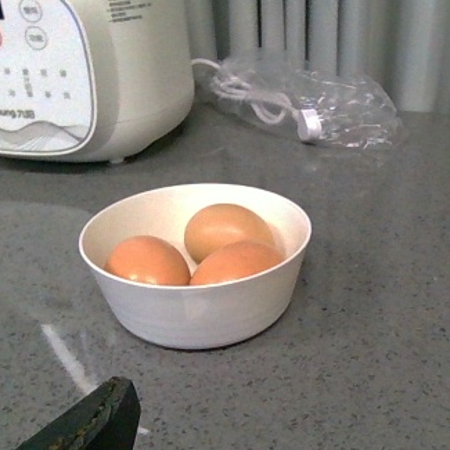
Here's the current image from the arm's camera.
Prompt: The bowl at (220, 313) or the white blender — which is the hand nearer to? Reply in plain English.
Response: Considering the bowl and the white blender, the one nearest the gripper tips turns out to be the bowl.

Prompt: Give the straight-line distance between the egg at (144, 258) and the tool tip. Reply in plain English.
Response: Measured at the fingertips, my distance to the egg at (144, 258) is 8 inches.

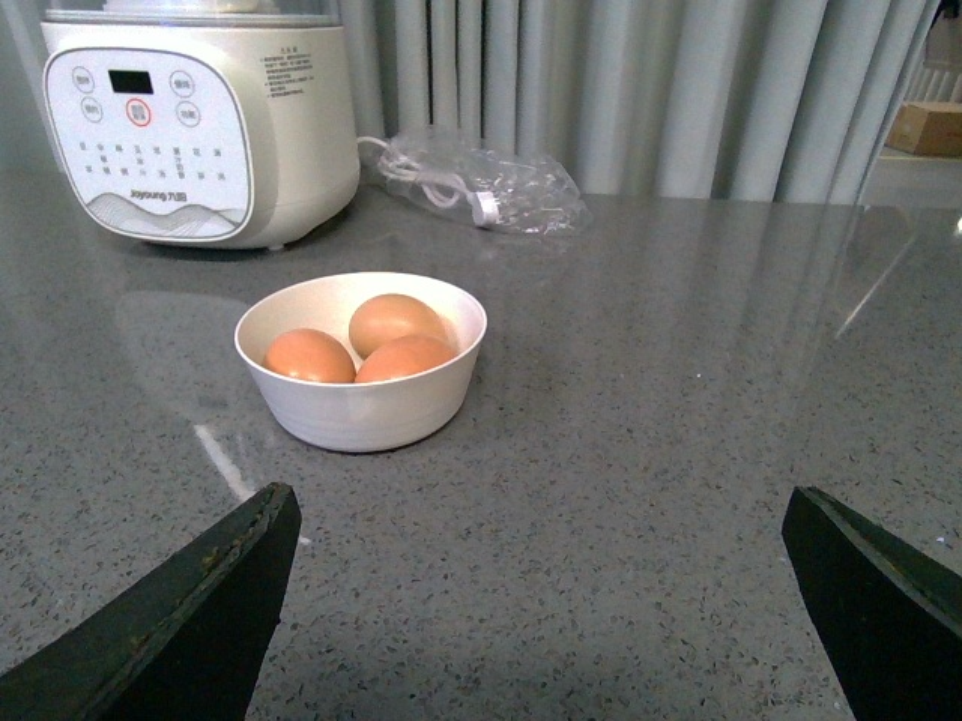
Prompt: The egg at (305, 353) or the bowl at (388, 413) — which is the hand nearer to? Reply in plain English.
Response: Considering the egg at (305, 353) and the bowl, the one nearest the gripper tips turns out to be the bowl.

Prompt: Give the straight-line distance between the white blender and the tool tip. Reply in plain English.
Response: Measured at the fingertips, my distance to the white blender is 16 inches.

